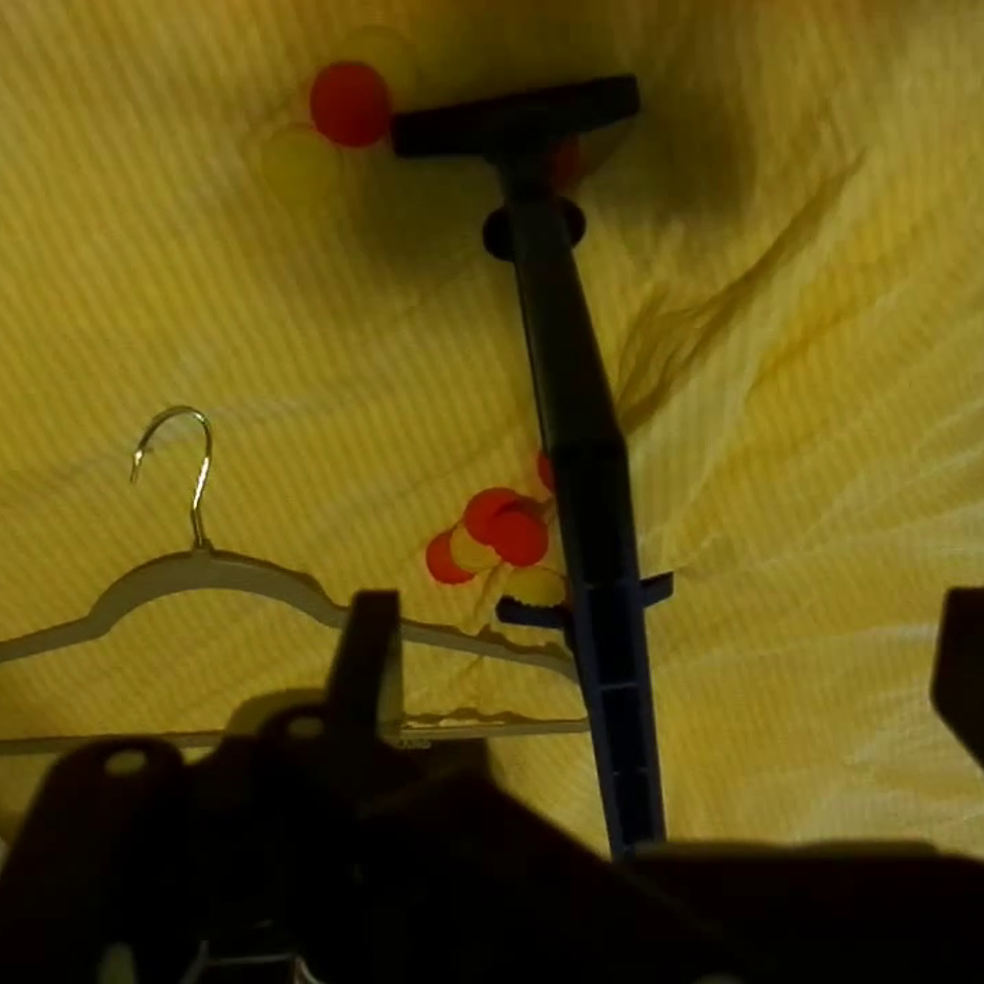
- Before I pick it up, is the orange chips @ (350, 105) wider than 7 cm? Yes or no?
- No.
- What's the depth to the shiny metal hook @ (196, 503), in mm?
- 485 mm.
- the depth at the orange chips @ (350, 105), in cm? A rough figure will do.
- 39 cm.
